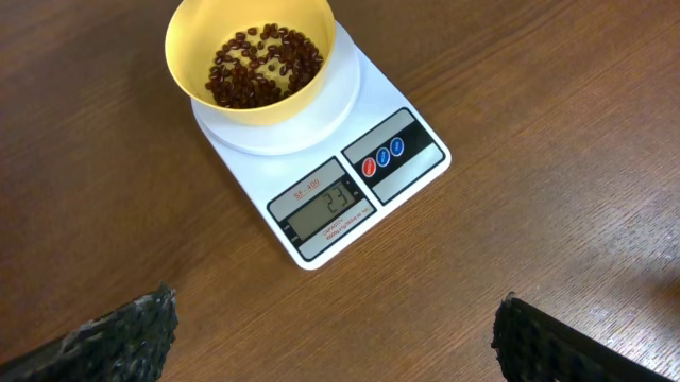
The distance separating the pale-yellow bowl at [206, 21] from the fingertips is 26 centimetres.
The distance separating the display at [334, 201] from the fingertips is 18 centimetres.
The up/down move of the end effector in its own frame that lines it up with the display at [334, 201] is 5 centimetres down.
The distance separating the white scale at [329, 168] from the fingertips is 19 centimetres.
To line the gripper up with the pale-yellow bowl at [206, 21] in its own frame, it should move 10 centimetres to the left and 7 centimetres up.
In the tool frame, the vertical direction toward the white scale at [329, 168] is down.
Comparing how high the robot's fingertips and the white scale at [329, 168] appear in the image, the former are lower.
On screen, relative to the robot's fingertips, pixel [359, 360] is lower.
